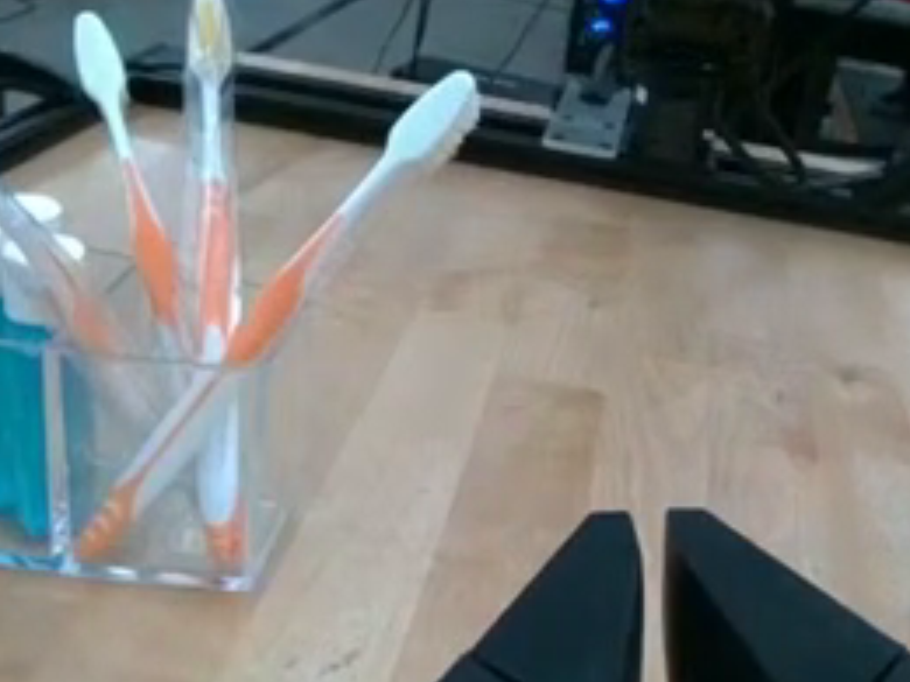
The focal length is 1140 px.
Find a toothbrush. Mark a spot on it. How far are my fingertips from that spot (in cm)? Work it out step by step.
Where the fingertips would meet: pixel (643, 548), depth ≈ 11.0 cm
Toothbrush: pixel (439, 117), depth ≈ 31.6 cm
Ahead = object depth − fingertip depth = 31.6 − 11.0 = 20.6 cm
Right of the fingertips ≈ -3.8 cm
Down from the fingertips ≈ -8.4 cm
Distance = √(ahead² + right² + down²) = √(20.6² + (-3.8)² + (-8.4)²) = 22.6 cm
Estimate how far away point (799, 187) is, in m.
0.734
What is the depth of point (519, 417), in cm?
46.3
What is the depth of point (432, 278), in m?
0.573
